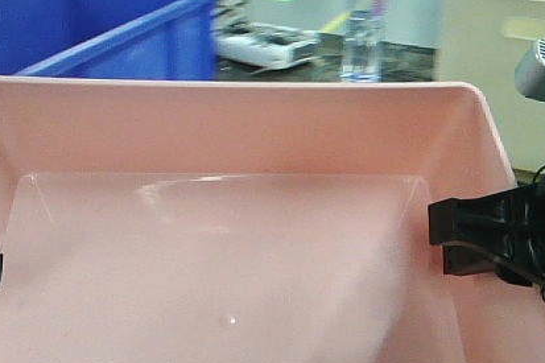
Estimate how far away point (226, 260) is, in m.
0.439
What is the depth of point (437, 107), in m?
0.428
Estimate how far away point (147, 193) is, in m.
0.464
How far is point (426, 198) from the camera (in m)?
0.477
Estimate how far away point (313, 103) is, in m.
0.419
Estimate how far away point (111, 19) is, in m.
1.185
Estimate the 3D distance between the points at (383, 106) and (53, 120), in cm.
21.4
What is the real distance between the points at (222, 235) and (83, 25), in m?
0.893
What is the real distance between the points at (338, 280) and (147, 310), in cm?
12.6
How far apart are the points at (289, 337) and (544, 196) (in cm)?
18.1
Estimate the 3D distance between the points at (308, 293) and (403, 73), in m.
0.797
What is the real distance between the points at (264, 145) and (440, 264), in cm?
14.6
